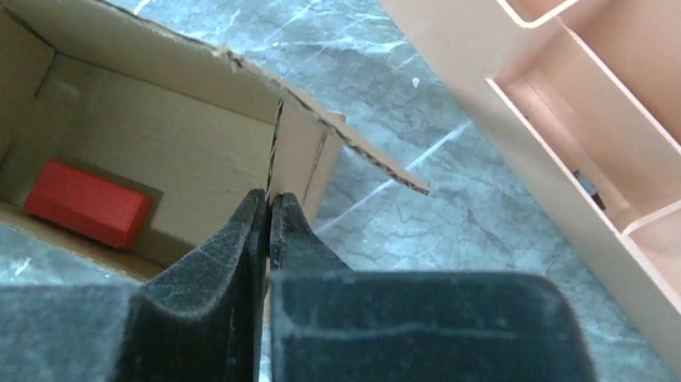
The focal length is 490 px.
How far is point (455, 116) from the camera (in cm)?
25.4
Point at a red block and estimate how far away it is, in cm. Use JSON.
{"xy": [89, 205], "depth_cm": 24.5}
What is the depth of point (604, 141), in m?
0.213
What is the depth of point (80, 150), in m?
0.268
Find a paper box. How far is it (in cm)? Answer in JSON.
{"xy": [66, 78], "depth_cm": 28.0}
